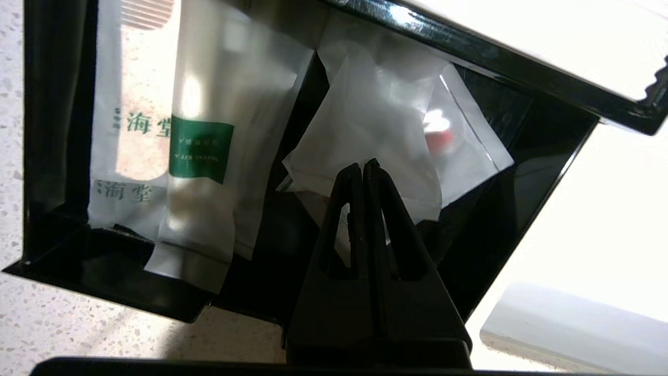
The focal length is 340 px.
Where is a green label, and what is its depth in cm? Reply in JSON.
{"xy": [201, 149], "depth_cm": 15.0}
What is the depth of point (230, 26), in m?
0.130
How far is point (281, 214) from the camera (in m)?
0.175
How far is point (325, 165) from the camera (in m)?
0.150
